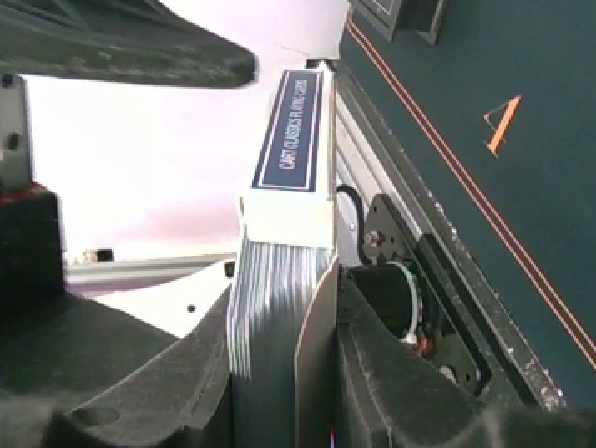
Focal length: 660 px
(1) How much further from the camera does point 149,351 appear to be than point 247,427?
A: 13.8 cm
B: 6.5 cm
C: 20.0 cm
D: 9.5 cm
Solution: D
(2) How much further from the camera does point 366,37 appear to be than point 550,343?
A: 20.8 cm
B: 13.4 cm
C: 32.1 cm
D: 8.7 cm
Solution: A
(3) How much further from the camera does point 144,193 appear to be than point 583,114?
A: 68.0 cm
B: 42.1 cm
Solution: B
